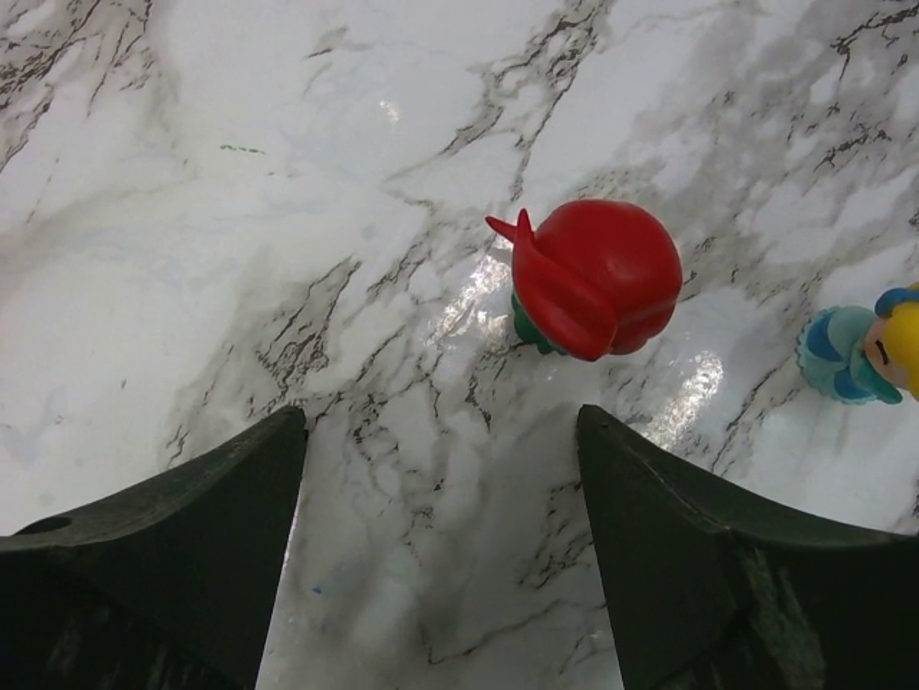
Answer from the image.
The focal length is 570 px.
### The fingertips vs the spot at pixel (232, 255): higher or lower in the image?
Lower.

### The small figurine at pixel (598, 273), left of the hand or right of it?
Right.

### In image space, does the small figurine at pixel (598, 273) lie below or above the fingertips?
Above.

